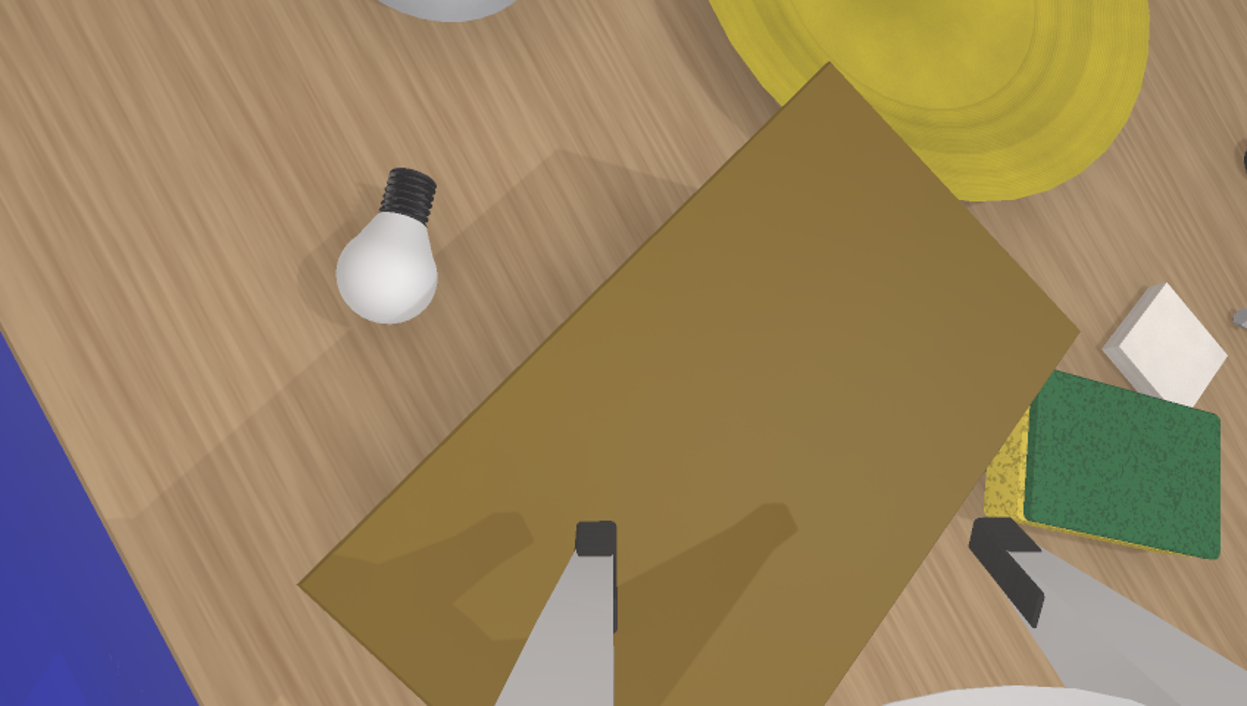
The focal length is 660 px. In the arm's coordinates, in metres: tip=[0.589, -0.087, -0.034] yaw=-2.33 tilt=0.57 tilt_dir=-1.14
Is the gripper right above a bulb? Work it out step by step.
Bulb: pixel (393, 253)
Going straight down, the gripper lands at: (734, 521)
Error right in the picture ≈ -0.088 m
Error up in the picture ≈ 0.081 m
Picture right, in the arm's axes = (cos(yaw), sin(yaw)) = (cos(-2.33), sin(-2.33)) = (-0.688, -0.725)
Picture up, in the arm's axes = (-sin(yaw), cos(yaw)) = (0.725, -0.688)
Move = error right · picture right + error up · picture up = -0.088 · (-0.688, -0.725) + 0.081 · (0.725, -0.688) = (0.119, 0.008) m
Goal = tip + move = (0.589, -0.087) + (0.119, 0.008) = (0.708, -0.079) m
Length of the move = √(0.119² + 0.008²) = 0.119 m
Lined up (within 0.02 m)? 0.119 ≥ 0.02, so no
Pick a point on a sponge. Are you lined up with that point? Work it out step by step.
Sponge: pixel (1112, 468)
Going straight down, the gripper lands at: (734, 521)
Error right in the picture ≈ 0.203 m
Error up in the picture ≈ 0.010 m
Picture right, in the arm's axes = (cos(yaw), sin(yaw)) = (cos(-2.33), sin(-2.33)) = (-0.688, -0.725)
Picture up, in the arm's axes = (-sin(yaw), cos(yaw)) = (0.725, -0.688)
Move = error right · picture right + error up · picture up = 0.203 · (-0.688, -0.725) + 0.010 · (0.725, -0.688) = (-0.132, -0.154) m
Goal = tip + move = (0.589, -0.087) + (-0.132, -0.154) = (0.457, -0.241) m
Length of the move = √((-0.132)² + (-0.154)²) = 0.203 m
Lined up (within 0.02 m)? 0.203 ≥ 0.02, so no
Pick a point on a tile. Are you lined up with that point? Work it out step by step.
Tile: pixel (1165, 349)
Going straight down, the gripper lands at: (734, 521)
Error right in the picture ≈ 0.266 m
Error up in the picture ≈ 0.067 m
Picture right, in the arm's axes = (cos(yaw), sin(yaw)) = (cos(-2.33), sin(-2.33)) = (-0.688, -0.725)
Picture up, in the arm's axes = (-sin(yaw), cos(yaw)) = (0.725, -0.688)
Move = error right · picture right + error up · picture up = 0.266 · (-0.688, -0.725) + 0.067 · (0.725, -0.688) = (-0.134, -0.239) m
Goal = tip + move = (0.589, -0.087) + (-0.134, -0.239) = (0.455, -0.326) m
Length of the move = √((-0.134)² + (-0.239)²) = 0.274 m
Lined up (within 0.02 m)? 0.274 ≥ 0.02, so no
